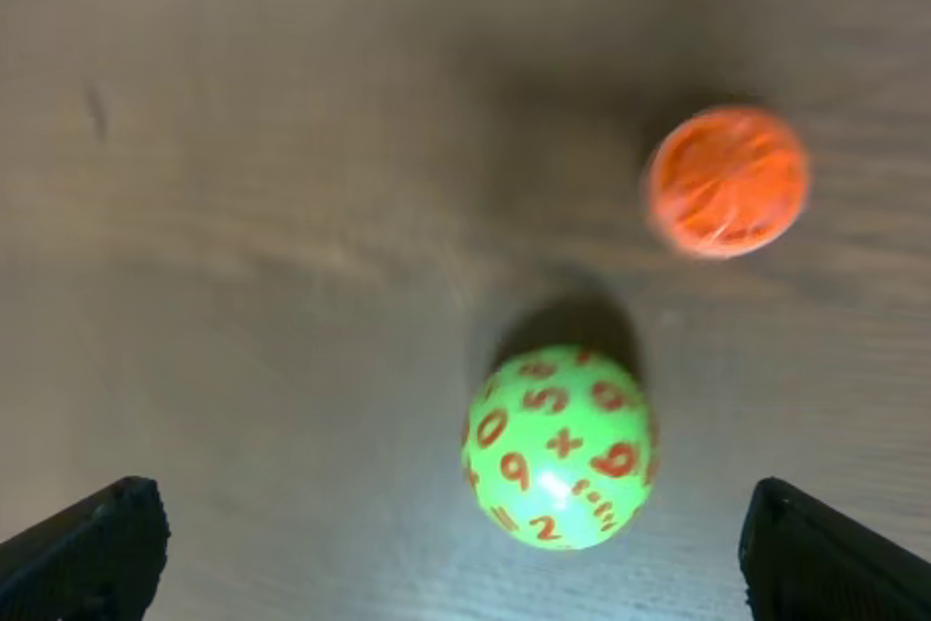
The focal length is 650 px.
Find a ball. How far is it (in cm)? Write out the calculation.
Location: (559, 446)
Edges: (559, 347), (559, 548)
Size in pixels = 548 - 347 = 201 px
True size ≈ 6.3 cm
Distance from the camera = focal length * true size / size in pixels = 650 * 6.3 / 201 = 20.4 cm
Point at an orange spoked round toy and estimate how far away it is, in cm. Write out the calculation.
Location: (727, 178)
Edges: (669, 240), (786, 123)
Size in pixels = sqrt((786 - 669)^2 + (240 - 123)^2) = 165 px
True size ≈ 5.7 cm
Distance from the camera = focal length * true size / size in pixels = 650 * 5.7 / 165 = 22.5 cm
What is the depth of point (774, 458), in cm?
23.9
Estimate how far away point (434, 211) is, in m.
0.273
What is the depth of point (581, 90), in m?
0.265
